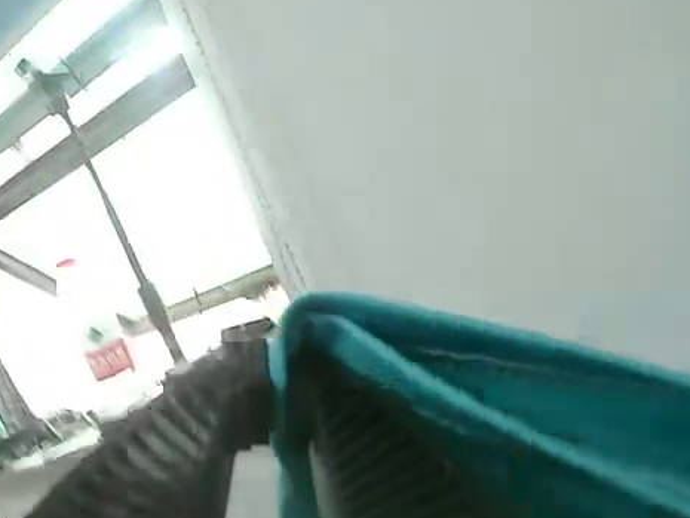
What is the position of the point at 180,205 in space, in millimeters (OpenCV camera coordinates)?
(-509, -165, 2041)

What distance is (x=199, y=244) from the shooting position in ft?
6.680

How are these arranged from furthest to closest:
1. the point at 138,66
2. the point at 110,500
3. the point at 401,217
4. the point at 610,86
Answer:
the point at 138,66, the point at 401,217, the point at 610,86, the point at 110,500

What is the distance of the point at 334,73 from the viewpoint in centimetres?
61.2

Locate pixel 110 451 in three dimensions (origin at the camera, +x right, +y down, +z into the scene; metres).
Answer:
(-0.034, 0.028, 0.097)

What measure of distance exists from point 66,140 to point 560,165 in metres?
1.923

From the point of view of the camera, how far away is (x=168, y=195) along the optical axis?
6.732ft

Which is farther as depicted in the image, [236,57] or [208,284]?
[208,284]

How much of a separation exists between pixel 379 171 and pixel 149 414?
0.510 m

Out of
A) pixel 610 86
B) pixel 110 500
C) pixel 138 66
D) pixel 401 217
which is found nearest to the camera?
pixel 110 500

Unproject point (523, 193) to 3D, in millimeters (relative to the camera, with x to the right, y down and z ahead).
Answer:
(145, -54, 554)

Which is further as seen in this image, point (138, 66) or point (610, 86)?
point (138, 66)

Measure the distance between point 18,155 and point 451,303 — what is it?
2.014 metres

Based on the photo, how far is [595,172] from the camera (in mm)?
528

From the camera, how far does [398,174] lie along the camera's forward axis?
1.954 feet

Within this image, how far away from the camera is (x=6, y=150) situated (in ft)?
7.172

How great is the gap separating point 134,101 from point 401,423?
207.5 cm

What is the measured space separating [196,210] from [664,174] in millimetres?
1663

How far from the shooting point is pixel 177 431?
10.3 centimetres

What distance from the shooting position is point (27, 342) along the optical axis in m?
2.055

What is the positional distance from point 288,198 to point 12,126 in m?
1.834

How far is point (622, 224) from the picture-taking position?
0.527 meters

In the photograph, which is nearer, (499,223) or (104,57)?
(499,223)
